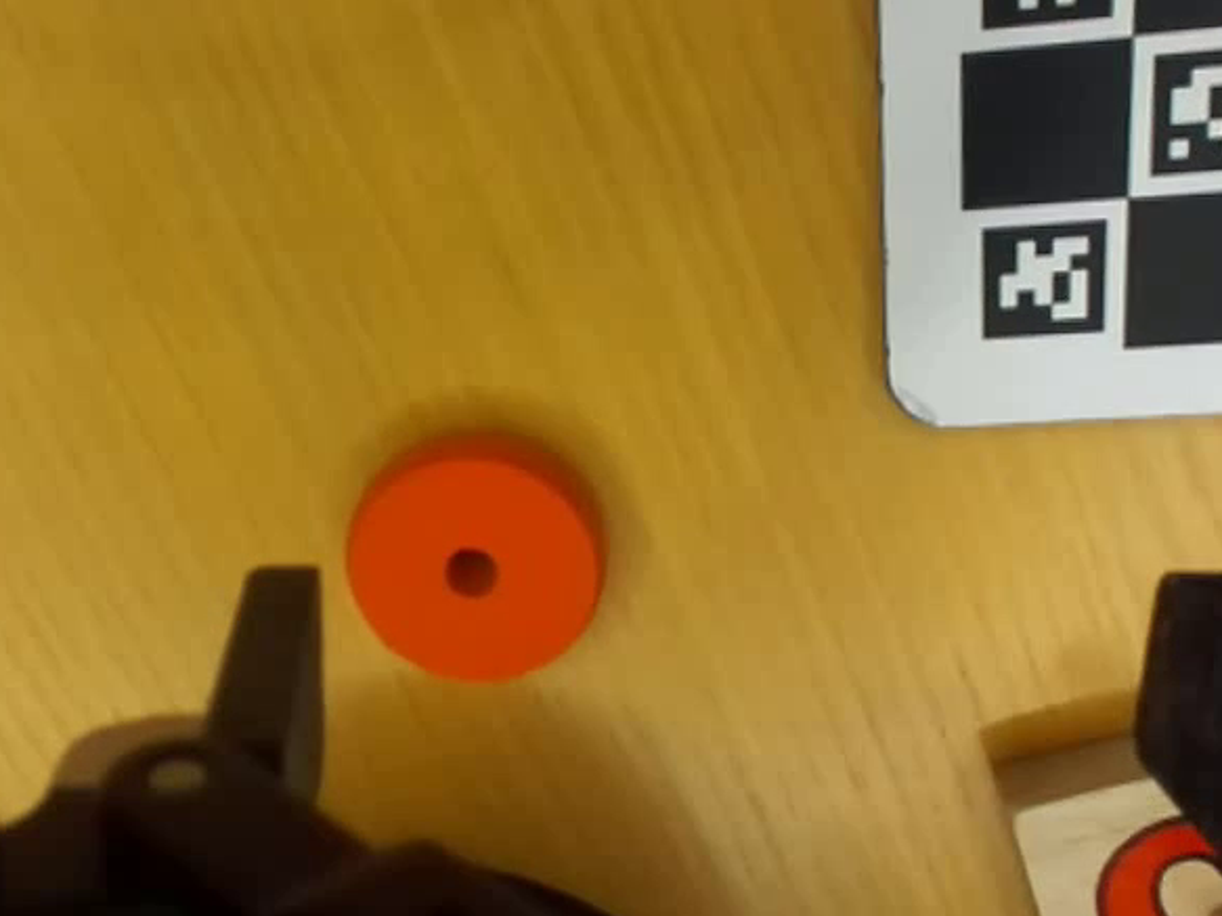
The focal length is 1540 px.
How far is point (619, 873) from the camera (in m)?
0.244
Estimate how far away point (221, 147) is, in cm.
21.0
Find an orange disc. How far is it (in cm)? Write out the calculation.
Location: (474, 531)
Opposite edges: (348, 558), (602, 558)
Size in the image = 602 − 348 = 254 px
Real size ≈ 3.6 cm
Depth = focal length × real size ÷ size in the image = 1540 × 3.6 ÷ 254 = 21.8 cm
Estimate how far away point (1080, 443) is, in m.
0.213
